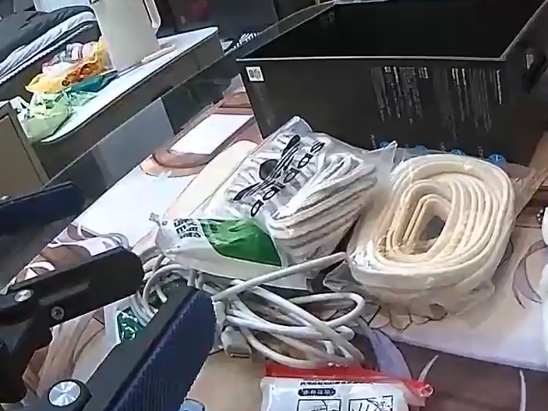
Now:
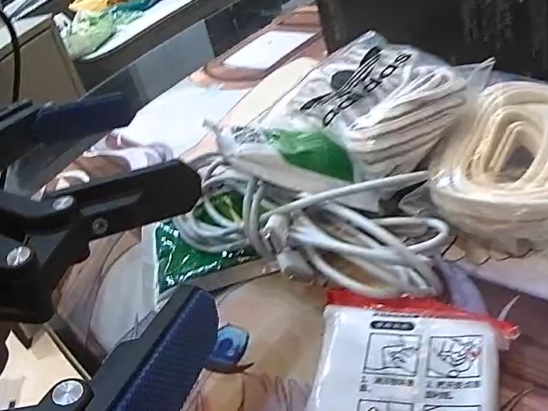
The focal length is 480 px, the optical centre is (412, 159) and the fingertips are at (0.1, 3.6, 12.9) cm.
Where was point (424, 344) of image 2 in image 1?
[343, 406]
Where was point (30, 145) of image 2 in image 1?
out of view
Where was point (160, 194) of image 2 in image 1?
[106, 282]
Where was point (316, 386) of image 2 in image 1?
out of view
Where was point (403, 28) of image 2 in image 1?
[327, 108]
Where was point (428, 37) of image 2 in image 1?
[349, 115]
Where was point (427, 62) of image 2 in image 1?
[338, 150]
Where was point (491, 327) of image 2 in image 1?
[403, 387]
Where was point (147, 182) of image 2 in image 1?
[93, 271]
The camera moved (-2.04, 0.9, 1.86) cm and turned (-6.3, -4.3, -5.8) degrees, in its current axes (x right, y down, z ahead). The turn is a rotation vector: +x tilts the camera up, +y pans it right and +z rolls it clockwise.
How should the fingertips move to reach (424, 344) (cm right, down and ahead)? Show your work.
In image 1: (343, 406)
Lens distortion: too large to triangulate
Depth ≈ 12.1 cm
Right of the camera ≈ 0.3 cm
Down from the camera ≈ 4.9 cm
From the fingertips = (right, down, depth) − fingertips = (0.3, 4.9, 12.1) − (0.1, 3.6, 12.9) = (0.2, 1.3, -0.8) cm
Between the fingers? maybe
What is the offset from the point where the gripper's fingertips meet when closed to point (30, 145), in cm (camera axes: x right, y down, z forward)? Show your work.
In image 1: out of view, so can't triangulate
Depth ≈ 17.4 cm
Right of the camera ≈ -18.2 cm
Down from the camera ≈ -0.7 cm
From the fingertips = (right, down, depth) − fingertips = (-18.2, -0.7, 17.4) − (0.1, 3.6, 12.9) = (-18.3, -4.3, 4.5) cm
Between the fingers? no
